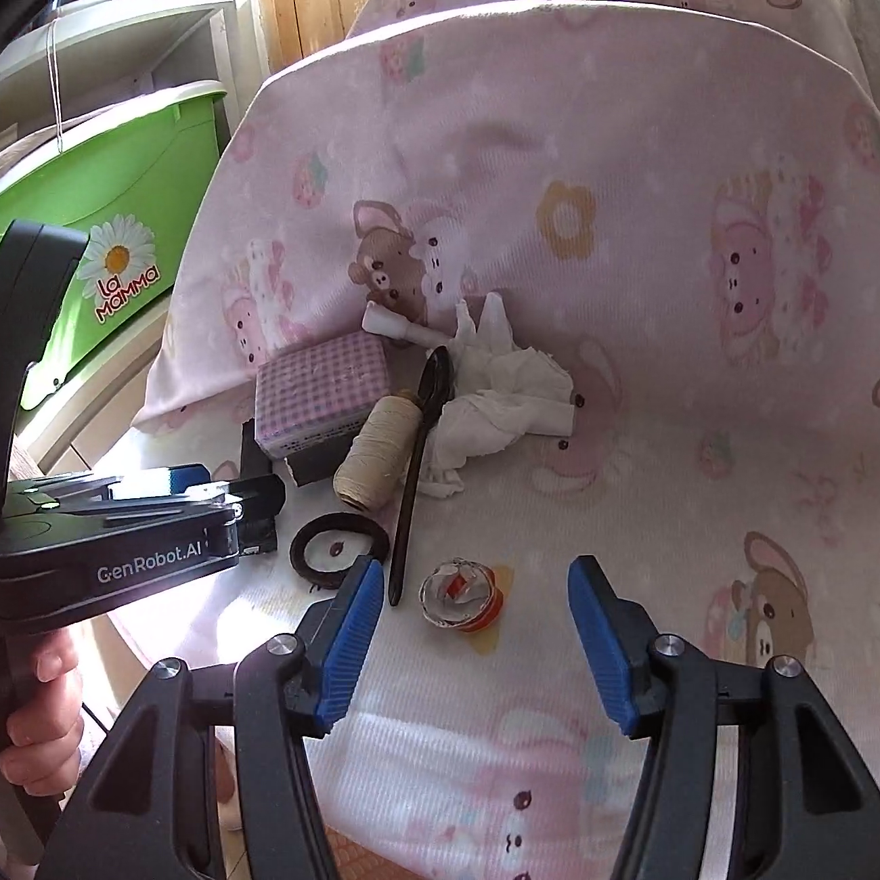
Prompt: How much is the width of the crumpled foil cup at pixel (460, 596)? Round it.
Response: 3 centimetres.

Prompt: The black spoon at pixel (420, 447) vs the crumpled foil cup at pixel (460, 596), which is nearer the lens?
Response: The crumpled foil cup.

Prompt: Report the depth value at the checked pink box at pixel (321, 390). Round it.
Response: 19 centimetres.

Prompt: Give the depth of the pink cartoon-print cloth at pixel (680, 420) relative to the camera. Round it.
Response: 19 centimetres.

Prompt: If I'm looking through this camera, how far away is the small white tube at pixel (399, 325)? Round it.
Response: 21 centimetres.

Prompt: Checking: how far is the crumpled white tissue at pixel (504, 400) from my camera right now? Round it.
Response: 18 centimetres.

